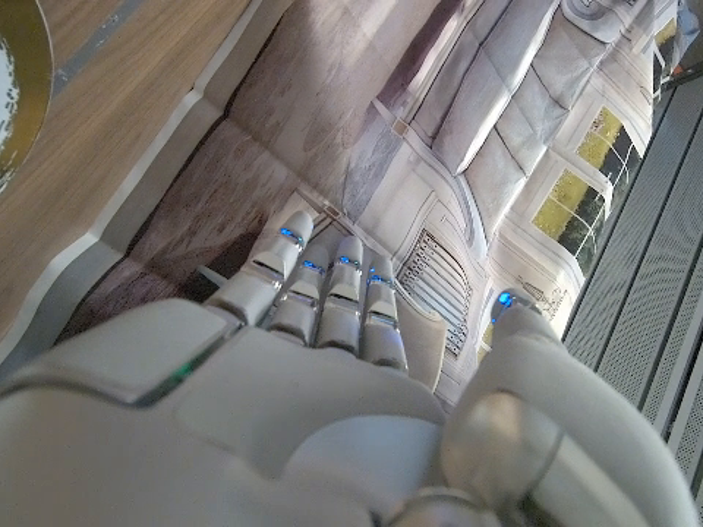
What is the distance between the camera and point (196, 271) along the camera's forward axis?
20.91 inches

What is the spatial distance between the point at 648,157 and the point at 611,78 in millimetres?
1294

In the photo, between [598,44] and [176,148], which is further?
[598,44]

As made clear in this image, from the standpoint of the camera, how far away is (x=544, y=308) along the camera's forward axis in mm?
694

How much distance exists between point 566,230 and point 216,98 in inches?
29.22

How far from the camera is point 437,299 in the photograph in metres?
0.57

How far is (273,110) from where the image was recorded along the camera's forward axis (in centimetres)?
50.3

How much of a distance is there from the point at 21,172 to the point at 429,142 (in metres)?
0.52

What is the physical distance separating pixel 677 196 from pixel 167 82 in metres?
2.01

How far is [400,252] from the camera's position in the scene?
542 mm

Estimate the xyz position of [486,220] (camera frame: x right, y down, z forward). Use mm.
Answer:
(300, -88, 686)

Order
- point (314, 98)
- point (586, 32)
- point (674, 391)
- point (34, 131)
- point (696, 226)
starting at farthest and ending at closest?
point (696, 226) → point (674, 391) → point (586, 32) → point (314, 98) → point (34, 131)

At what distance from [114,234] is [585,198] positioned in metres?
0.92

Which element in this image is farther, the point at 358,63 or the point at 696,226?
the point at 696,226

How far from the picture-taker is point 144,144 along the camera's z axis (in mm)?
503

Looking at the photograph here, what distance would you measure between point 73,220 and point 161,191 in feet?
0.35

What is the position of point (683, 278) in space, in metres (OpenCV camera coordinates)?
(1.351, 0.057, 1.175)

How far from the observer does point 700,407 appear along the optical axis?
3.077 feet

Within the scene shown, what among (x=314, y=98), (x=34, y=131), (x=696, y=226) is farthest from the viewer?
(x=696, y=226)

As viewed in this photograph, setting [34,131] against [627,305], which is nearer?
[34,131]

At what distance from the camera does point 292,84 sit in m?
0.50

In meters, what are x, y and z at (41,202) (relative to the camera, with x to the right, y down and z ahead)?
(-0.328, -0.059, 0.388)

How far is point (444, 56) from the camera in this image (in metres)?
0.61
